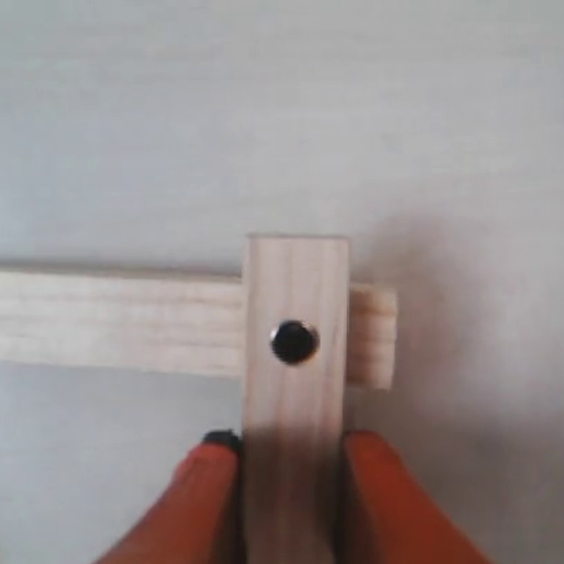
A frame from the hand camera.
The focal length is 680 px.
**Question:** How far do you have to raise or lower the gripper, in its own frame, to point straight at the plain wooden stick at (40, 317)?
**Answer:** Up 26 mm.

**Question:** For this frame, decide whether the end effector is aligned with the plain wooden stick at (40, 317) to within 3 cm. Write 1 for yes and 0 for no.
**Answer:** 0

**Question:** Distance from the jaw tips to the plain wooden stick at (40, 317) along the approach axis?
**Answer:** ~14 mm.

